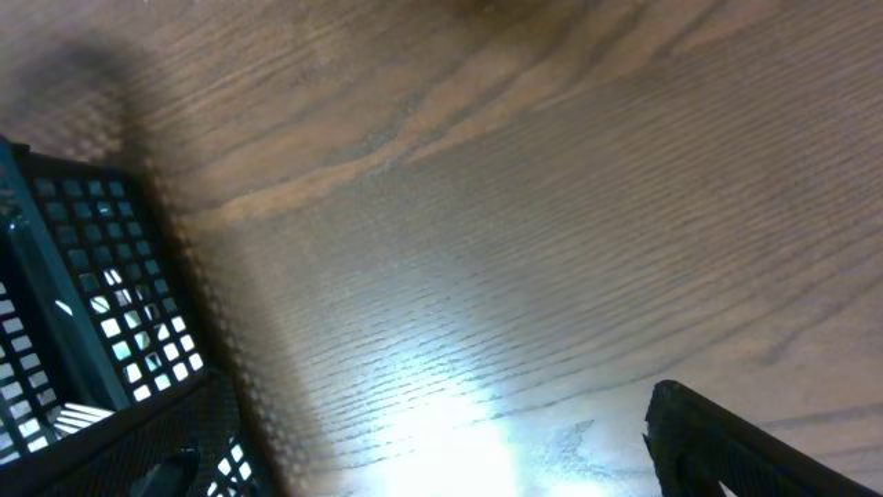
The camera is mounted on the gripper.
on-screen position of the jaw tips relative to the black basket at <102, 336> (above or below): Below.
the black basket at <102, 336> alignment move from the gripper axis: Left by 15.5 centimetres, down by 5.2 centimetres.
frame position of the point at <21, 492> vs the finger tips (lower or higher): Lower.
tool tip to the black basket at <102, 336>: 18.9 centimetres.
